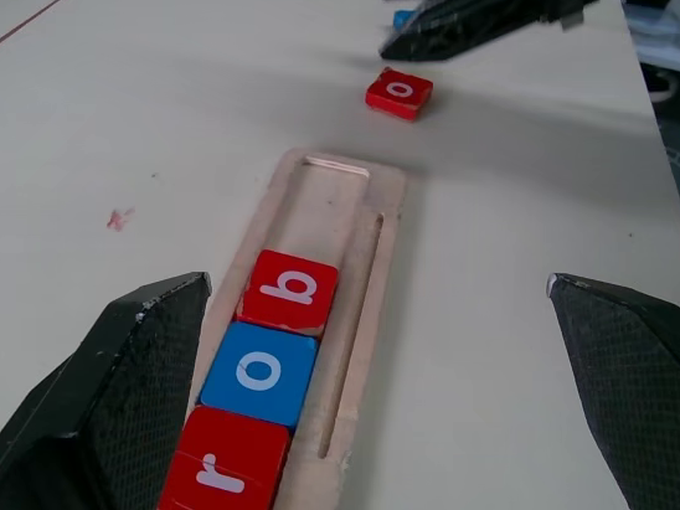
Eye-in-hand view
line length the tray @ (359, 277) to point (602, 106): 20.4 cm.
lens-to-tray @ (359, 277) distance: 18.8 cm.
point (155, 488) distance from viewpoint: 7.4 cm.
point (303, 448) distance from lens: 14.8 cm.
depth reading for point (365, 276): 18.8 cm.
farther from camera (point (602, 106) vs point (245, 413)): Point (602, 106).
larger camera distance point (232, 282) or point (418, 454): Point (232, 282).
